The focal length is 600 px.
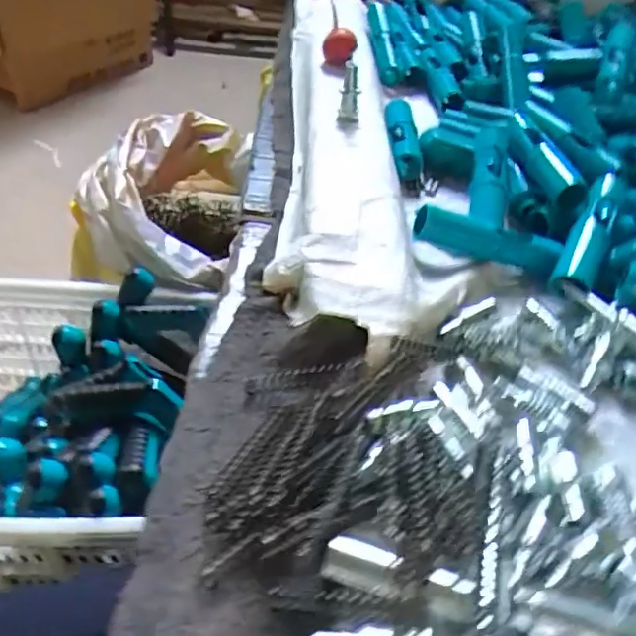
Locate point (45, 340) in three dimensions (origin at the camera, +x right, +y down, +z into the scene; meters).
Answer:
(-0.416, 0.034, 0.922)

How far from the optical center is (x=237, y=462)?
33.4cm

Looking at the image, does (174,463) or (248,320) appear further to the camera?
(248,320)

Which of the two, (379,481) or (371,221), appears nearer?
(379,481)

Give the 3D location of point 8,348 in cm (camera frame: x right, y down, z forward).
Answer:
(-47.9, 4.7, 93.4)

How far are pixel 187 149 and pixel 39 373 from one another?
0.462m

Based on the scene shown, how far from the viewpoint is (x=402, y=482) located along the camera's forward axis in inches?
12.61

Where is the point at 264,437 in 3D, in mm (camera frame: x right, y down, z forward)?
(-31, 68, 345)

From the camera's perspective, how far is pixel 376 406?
1.160 ft

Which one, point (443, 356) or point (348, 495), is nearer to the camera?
point (348, 495)

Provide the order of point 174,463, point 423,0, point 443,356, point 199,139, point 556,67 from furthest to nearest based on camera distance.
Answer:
point 199,139 → point 423,0 → point 556,67 → point 443,356 → point 174,463

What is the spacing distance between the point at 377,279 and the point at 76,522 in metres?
0.414

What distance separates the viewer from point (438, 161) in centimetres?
58.8

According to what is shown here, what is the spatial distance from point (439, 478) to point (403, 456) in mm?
23

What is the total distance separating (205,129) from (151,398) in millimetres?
574

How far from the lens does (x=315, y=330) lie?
39.1 centimetres

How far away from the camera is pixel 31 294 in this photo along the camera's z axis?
33.67 inches

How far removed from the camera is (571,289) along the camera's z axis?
0.450 meters

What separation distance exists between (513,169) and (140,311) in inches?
19.79

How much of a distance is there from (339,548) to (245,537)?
0.153 ft

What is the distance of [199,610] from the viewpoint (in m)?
0.281

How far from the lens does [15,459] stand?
2.456 ft

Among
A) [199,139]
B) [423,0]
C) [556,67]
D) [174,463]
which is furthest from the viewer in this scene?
[199,139]
